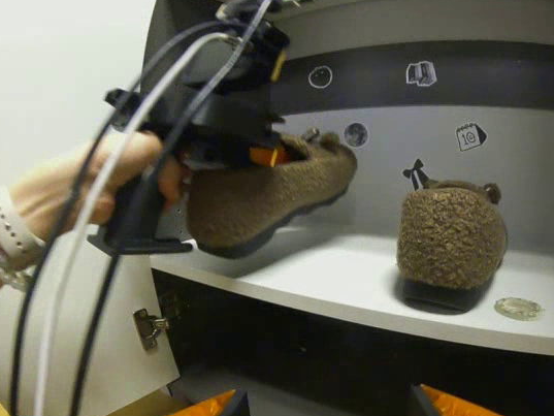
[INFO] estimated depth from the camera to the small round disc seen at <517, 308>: 0.170 meters
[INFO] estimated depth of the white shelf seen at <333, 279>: 0.266 meters
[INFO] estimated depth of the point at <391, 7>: 0.410 meters
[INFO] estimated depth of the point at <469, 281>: 0.174 meters
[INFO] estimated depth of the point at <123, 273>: 0.336 meters
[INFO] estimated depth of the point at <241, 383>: 0.366 meters
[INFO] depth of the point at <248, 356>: 0.432 meters
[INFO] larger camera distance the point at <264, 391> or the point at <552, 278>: the point at <264, 391>
